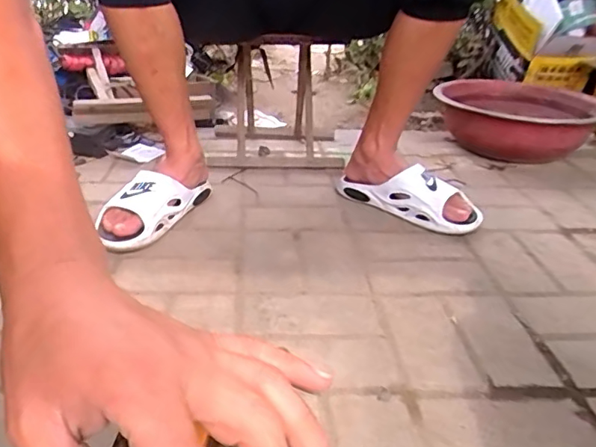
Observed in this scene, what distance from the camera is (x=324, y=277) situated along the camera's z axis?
80.9 cm

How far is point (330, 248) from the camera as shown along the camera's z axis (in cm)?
90.4

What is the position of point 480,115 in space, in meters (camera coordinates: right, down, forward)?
(0.368, -0.219, 1.091)

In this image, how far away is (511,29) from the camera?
4.439 feet

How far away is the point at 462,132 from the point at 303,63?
38.1 cm

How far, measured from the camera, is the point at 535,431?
563 mm

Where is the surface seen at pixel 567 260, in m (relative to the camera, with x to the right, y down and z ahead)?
(0.421, 0.058, 0.854)

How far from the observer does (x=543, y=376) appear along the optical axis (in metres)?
0.64

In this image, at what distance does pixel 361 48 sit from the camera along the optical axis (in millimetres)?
1882

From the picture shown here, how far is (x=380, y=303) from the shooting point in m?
0.76

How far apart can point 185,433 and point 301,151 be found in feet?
3.54

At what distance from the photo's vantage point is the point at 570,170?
3.679ft

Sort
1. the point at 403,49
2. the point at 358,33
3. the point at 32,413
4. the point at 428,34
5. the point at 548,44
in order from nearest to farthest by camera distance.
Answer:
the point at 32,413 → the point at 428,34 → the point at 403,49 → the point at 358,33 → the point at 548,44

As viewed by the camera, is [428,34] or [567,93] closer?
[428,34]

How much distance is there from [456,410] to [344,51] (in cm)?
164.4

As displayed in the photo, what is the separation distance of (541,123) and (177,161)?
2.269 ft

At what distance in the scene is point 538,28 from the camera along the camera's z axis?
1.24 m

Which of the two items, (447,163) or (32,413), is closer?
(32,413)

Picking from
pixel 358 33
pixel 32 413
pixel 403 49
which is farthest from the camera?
pixel 358 33

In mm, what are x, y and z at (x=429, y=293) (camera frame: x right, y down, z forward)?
(191, 102, 779)

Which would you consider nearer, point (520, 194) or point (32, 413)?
point (32, 413)

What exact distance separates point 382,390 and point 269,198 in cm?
55.4

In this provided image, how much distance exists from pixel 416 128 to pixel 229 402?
52.54 inches
